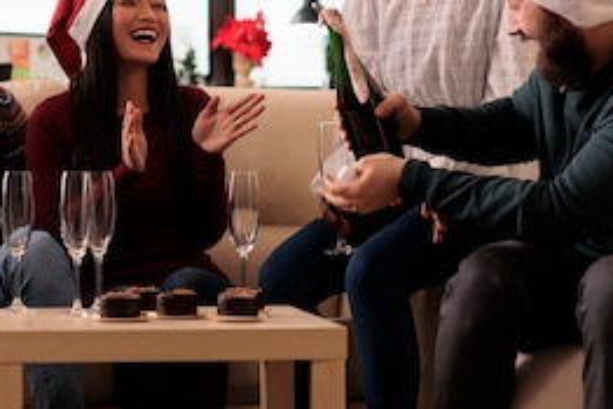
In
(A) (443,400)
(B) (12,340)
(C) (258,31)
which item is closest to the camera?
(B) (12,340)

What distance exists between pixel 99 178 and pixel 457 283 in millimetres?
642

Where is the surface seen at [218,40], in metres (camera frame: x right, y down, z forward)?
(-0.39, -0.73, 8.22)

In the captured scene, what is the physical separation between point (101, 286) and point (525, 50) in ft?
3.00

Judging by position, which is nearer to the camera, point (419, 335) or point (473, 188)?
point (473, 188)

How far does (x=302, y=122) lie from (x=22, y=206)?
123 centimetres

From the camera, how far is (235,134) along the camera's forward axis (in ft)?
11.0

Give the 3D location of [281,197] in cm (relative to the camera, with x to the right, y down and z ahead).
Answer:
(-5, -1, 394)

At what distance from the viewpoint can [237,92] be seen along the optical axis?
12.8ft

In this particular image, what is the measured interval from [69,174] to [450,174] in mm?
600

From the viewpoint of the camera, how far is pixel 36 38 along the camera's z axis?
27.6 ft

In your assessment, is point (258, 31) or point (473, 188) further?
point (258, 31)

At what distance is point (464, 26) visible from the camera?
3.48 meters

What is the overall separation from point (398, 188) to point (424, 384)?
2.21 feet

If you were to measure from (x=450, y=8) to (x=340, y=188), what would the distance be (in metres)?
0.68

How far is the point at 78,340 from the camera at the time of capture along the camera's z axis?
2.60 m

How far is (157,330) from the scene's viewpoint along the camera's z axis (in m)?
2.63

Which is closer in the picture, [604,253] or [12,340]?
[12,340]

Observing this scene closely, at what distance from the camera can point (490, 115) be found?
10.8 ft

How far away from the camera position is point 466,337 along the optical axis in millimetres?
3027

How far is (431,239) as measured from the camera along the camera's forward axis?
10.8 ft

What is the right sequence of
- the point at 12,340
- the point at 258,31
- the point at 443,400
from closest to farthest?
the point at 12,340, the point at 443,400, the point at 258,31

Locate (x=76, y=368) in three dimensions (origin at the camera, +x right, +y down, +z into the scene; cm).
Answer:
(-40, 29, 320)
